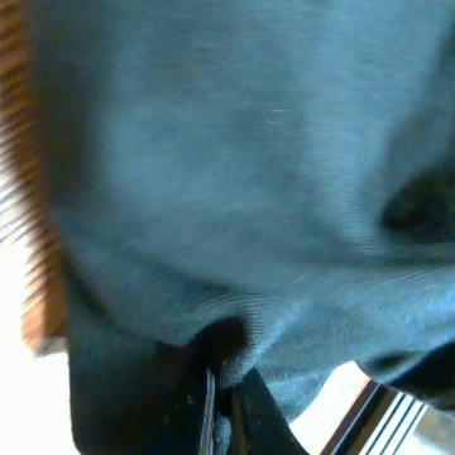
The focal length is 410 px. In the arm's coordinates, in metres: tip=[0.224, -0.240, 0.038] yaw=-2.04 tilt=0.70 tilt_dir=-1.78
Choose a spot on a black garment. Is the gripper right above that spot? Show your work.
Black garment: at (302, 225)
Where the gripper would land: (165, 331)
Offset right in the picture: about 0.055 m
Offset up in the picture: about 0.021 m
Picture right, in the arm's axes = (cos(yaw), sin(yaw)) = (cos(-2.04), sin(-2.04)) = (-0.452, -0.892)
Picture up, in the arm's axes = (-sin(yaw), cos(yaw)) = (0.892, -0.452)
Move = offset right * picture right + offset up * picture up = 0.055 * (-0.452, -0.892) + 0.021 * (0.892, -0.452) = (-0.006, -0.059) m
Goal = tip + move = (0.224, -0.240) + (-0.006, -0.059) = (0.218, -0.299) m
Length of the move = sqrt((-0.006)^2 + (-0.059)^2) = 0.059 m
Lined up (within 0.02 m)? 0.059 >= 0.02, so no
